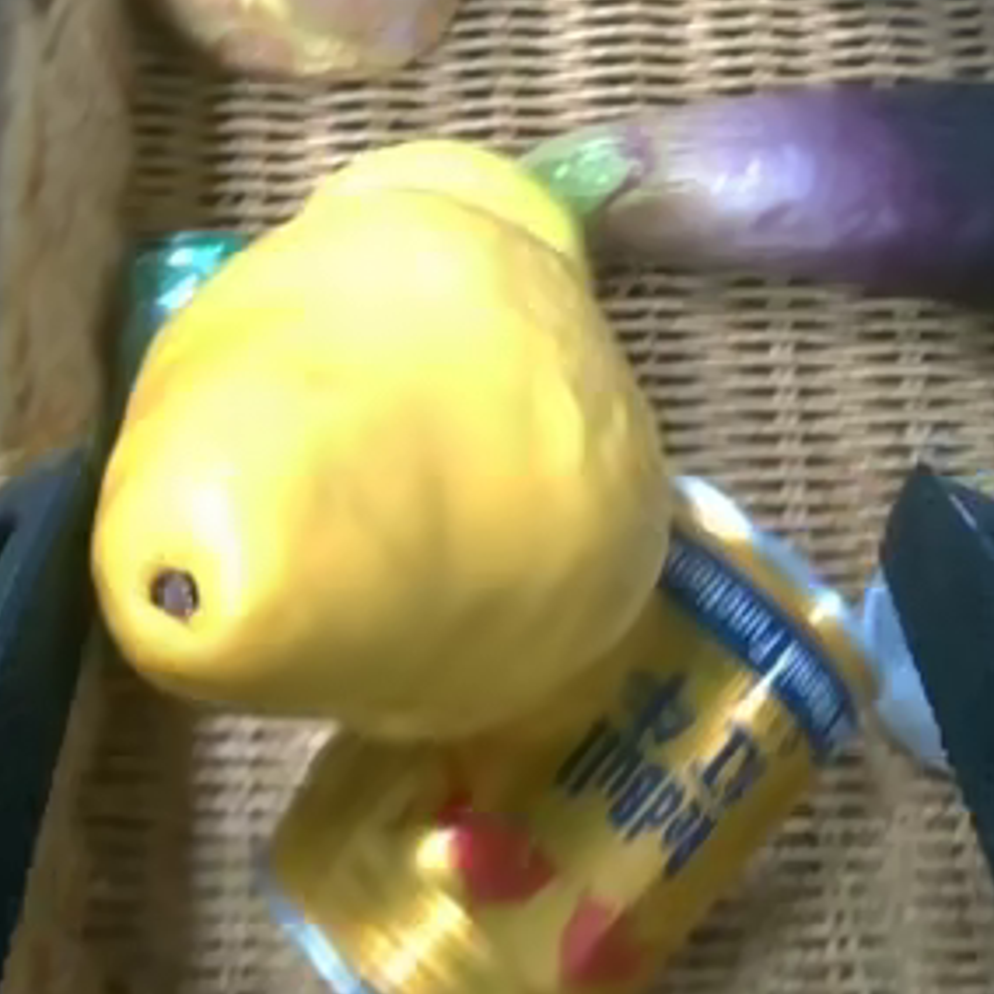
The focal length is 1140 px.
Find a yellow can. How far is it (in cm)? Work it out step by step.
Location: (575, 831)
Opposite edges: (331, 986), (838, 618)
Size in the image = sqrt((838 - 331)^2 + (986 - 618)^2) = 626 px
True size ≈ 9.1 cm
Depth = focal length * true size / size in the image = 1140 * 9.1 / 626 = 16.6 cm
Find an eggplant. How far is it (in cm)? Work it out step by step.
Location: (943, 201)
Opposite edges: (901, 297), (935, 82)
Size in the image = sqrt((935 - 901)^2 + (297 - 82)^2) = 218 px
True size ≈ 4.1 cm
Depth = focal length * true size / size in the image = 1140 * 4.1 / 218 = 21.4 cm
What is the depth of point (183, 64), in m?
0.26
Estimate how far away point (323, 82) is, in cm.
25.8
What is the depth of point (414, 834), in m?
0.17
